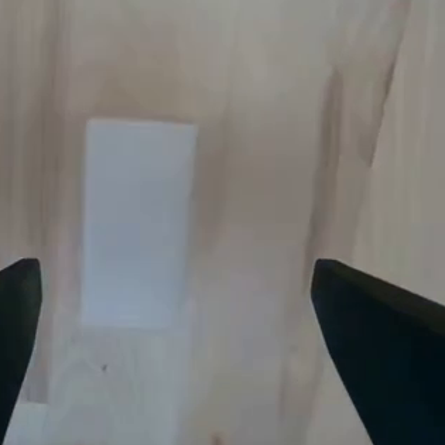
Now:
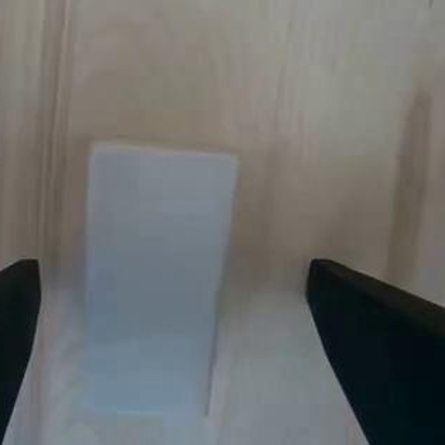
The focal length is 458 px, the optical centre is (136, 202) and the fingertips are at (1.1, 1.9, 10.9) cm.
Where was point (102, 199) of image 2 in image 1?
[96, 163]
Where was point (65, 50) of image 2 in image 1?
[62, 41]
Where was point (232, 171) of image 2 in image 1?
[193, 139]
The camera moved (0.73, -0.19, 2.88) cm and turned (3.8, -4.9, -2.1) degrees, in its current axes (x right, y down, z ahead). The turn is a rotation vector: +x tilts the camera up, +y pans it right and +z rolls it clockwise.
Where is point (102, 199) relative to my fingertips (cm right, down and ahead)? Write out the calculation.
Match in image 1: (96, 163)
Lens distortion: small
Corrected for the turn = (96, 163) rotated by (-3.8, 4.9, 2.1) degrees = (136, 193)
Parallax in x = 136 − 102 = 34 px
Pixels from centre = 136 − 136 = 0 px
Depth = (focal length × move right − pixels from centre × move ahead) ÷ parallax = (458 × 0.73 − 0 × 2.88) ÷ 34 = (334.34 − 0) ÷ 34 = 334.34 ÷ 34 = 9.8 cm
Right of the camera = (x − centre x) × depth ÷ focal length = (102 − 136) × 9.8 ÷ 458 = -0.7 cm
Down from the camera = (y − centre y) × depth ÷ focal length = (199 − 202) × 9.8 ÷ 458 = -0.1 cm
From the fingertips = (right, down, depth) − fingertips = (-0.7, -0.1, 9.8) − (1.1, 1.9, 10.9) = (-1.8, -2.0, -1.1) cm
If I closed now, would that point be between the fingertips? no
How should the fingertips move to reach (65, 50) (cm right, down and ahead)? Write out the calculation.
Match in image 1: (62, 41)
Lens distortion: small
Corrected for the turn = (62, 41) rotated by (-3.8, 4.9, 2.1) degrees = (108, 74)
Parallax in x = 108 − 65 = 43 px
Pixels from centre = 108 − 136 = -28 px
Depth = (focal length × move right − pixels from centre × move ahead) ÷ parallax = (458 × 0.73 − (-28) × 2.88) ÷ 43 = (334.34 − (-80.64)) ÷ 43 = 414.98 ÷ 43 = 9.7 cm
Right of the camera = (x − centre x) × depth ÷ focal length = (65 − 136) × 9.7 ÷ 458 = -1.5 cm
Down from the camera = (y − centre y) × depth ÷ focal length = (50 − 202) × 9.7 ÷ 458 = -3.2 cm
From the fingertips = (right, down, depth) − fingertips = (-1.5, -3.2, 9.7) − (1.1, 1.9, 10.9) = (-2.6, -5.1, -1.2) cm
If I closed now, would that point be between the fingertips? no
